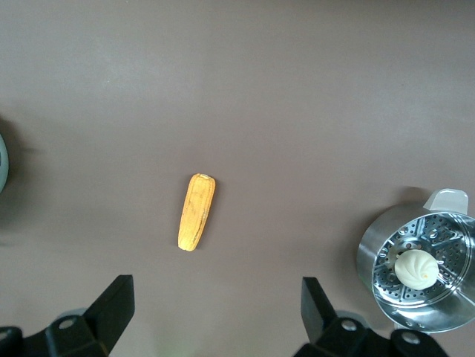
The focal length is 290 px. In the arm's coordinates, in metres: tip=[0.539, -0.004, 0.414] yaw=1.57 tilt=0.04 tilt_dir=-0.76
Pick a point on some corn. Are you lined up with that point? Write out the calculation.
Corn: pixel (200, 193)
Where the gripper would land: (238, 178)
Error right in the image ≈ -0.069 m
Error up in the image ≈ -0.020 m
Image right, in the arm's axes = (cos(yaw), sin(yaw)) = (cos(1.57), sin(1.57)) = (0.001, 1.000)
Image up, in the arm's axes = (-sin(yaw), cos(yaw)) = (-1.000, 0.001)
Move = error right * image right + error up * image up = -0.069 * (0.001, 1.000) + (-0.020) * (-1.000, 0.001) = (0.020, -0.069) m
New position = tip + move = (0.539, -0.004) + (0.020, -0.069) = (0.559, -0.073) m
Distance to move = sqrt(0.020^2 + (-0.069)^2) = 0.072 m
Lined up (within 0.02 m)? 0.072 >= 0.02, so no
